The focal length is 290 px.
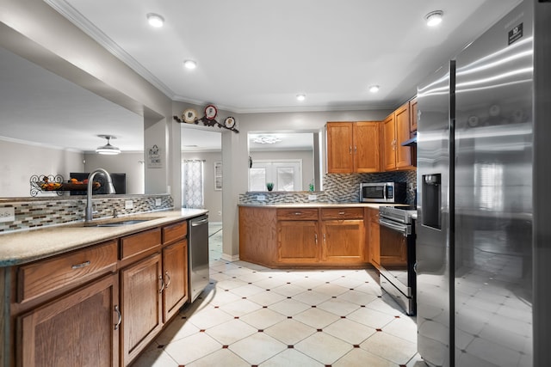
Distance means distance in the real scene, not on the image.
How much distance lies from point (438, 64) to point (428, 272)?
2.26 meters

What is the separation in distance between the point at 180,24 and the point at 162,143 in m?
1.70

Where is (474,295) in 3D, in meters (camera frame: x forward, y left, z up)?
(1.32, -0.92, -0.52)

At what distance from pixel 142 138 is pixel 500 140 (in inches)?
295

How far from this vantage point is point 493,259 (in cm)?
120

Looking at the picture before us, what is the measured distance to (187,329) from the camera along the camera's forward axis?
229 centimetres

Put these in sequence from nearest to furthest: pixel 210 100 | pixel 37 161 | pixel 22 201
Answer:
pixel 22 201 < pixel 210 100 < pixel 37 161

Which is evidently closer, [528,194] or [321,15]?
[528,194]

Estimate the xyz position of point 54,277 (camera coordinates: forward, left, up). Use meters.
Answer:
(1.17, 0.90, -0.38)

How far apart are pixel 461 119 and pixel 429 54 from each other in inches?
67.0

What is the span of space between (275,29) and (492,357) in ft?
7.96

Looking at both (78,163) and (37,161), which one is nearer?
(37,161)

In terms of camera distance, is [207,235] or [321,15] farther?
[207,235]

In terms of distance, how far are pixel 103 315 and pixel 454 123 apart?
2061mm

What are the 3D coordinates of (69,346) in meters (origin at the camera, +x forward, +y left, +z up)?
(1.24, 0.90, -0.71)

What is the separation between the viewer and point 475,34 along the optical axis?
7.69 ft

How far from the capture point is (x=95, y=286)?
4.64 feet

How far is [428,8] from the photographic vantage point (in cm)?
201

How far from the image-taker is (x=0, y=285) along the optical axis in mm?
975

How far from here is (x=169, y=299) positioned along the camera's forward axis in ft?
7.29

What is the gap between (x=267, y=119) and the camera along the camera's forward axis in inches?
177

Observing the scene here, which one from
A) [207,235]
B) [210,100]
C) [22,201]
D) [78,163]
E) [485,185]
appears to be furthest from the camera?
[78,163]

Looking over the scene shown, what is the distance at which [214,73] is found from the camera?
10.3 feet
